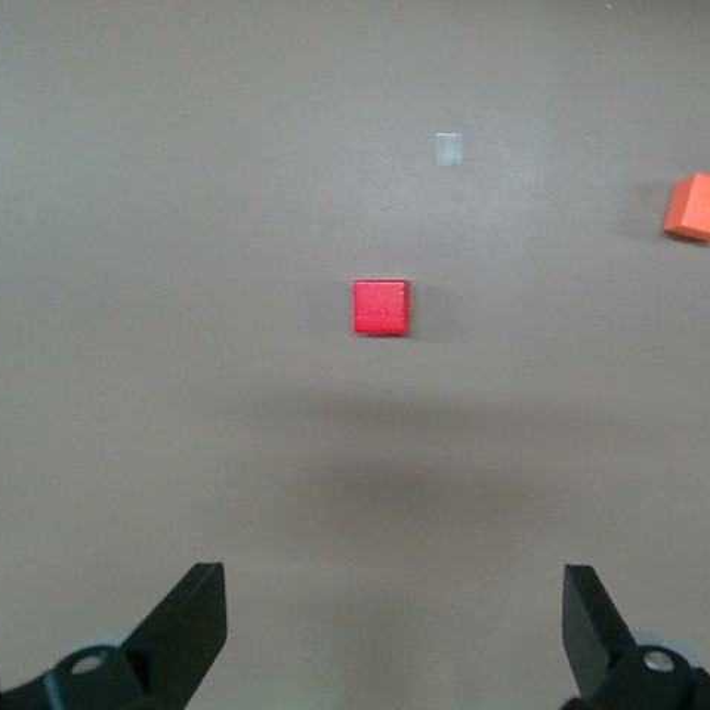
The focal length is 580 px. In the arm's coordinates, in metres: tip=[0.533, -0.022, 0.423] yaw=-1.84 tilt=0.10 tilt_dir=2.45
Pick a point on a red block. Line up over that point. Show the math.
Red block: pixel (380, 306)
Where the gripper would land: (438, 348)
Error right in the image ≈ -0.052 m
Error up in the image ≈ 0.047 m
Image right, in the arm's axes = (cos(yaw), sin(yaw)) = (cos(-1.84), sin(-1.84)) = (-0.266, -0.964)
Image up, in the arm's axes = (-sin(yaw), cos(yaw)) = (0.964, -0.266)
Move = error right · image right + error up · image up = -0.052 · (-0.266, -0.964) + 0.047 · (0.964, -0.266) = (0.059, 0.038) m
New position = tip + move = (0.533, -0.022) + (0.059, 0.038) = (0.592, 0.016) m
Distance to move = √(0.059² + 0.038²) = 0.070 m
Lined up before moving (within 0.02 m)? 0.070 ≥ 0.02, so no
